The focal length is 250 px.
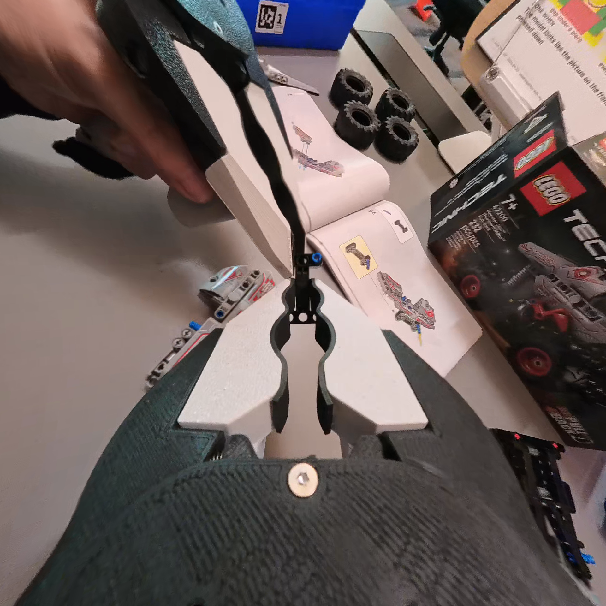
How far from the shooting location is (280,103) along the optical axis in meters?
0.311

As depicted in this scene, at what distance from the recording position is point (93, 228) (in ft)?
0.641

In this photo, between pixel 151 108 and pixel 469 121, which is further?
pixel 469 121

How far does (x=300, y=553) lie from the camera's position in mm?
41

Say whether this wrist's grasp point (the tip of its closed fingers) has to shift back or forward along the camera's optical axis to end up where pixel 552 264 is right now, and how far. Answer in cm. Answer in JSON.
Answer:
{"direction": "forward", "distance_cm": 6.9}

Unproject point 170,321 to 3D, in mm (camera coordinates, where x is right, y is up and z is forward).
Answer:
(-100, -14, 191)

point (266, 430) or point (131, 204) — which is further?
point (131, 204)

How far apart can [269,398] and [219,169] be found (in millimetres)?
94

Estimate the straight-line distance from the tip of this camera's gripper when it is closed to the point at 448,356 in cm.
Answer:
20.0

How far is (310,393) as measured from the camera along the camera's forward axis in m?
0.207

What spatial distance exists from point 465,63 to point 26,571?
1.875 ft

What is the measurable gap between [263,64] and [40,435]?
1.359 ft

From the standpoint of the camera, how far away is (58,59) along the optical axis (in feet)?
0.338

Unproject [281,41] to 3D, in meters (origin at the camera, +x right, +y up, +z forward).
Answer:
(-0.030, 0.355, 0.345)

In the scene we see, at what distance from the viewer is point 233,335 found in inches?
3.59

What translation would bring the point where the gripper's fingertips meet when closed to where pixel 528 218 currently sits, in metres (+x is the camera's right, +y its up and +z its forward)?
(0.197, 0.060, 0.070)

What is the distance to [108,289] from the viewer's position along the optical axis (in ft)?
0.607

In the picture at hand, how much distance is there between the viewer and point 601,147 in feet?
0.678

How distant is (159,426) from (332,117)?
1.301 feet

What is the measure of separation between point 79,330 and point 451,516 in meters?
0.218

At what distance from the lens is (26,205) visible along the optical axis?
0.186 m

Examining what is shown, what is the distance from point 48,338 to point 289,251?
0.168m

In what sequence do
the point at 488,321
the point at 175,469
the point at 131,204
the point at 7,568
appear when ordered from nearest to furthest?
the point at 175,469
the point at 7,568
the point at 131,204
the point at 488,321

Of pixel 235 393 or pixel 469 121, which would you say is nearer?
pixel 235 393

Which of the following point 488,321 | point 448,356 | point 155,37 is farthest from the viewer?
point 488,321

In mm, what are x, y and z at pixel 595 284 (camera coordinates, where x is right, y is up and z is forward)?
(235, 15, 205)

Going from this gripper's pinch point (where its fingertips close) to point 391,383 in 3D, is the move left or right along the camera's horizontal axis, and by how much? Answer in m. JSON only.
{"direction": "right", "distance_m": 0.026}
